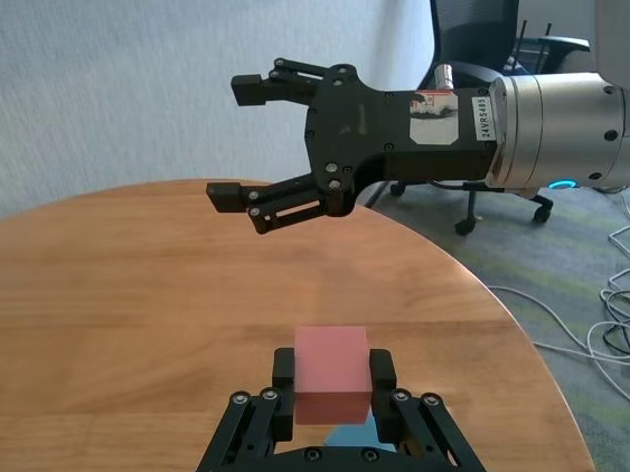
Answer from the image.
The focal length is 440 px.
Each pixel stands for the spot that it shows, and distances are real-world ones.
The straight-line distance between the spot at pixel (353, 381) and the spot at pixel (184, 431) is 161 mm.
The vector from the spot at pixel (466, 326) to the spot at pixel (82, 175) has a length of 494 mm.
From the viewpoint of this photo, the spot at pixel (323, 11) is 1038 mm away.
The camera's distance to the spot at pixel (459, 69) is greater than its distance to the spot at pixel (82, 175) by 860 mm.
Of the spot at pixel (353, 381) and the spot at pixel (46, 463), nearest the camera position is the spot at pixel (353, 381).
